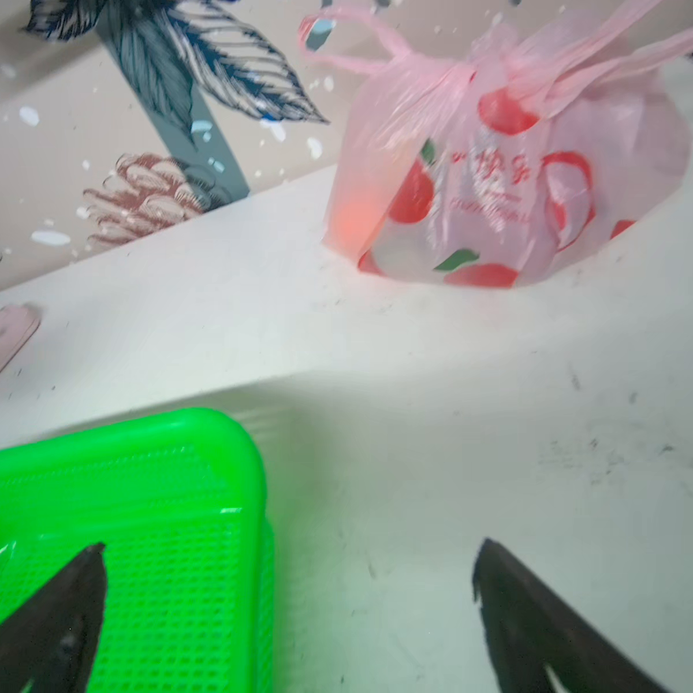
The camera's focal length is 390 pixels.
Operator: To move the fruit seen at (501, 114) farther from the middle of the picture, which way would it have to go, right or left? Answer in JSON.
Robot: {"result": "right"}
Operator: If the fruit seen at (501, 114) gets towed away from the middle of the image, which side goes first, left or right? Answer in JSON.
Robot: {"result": "right"}
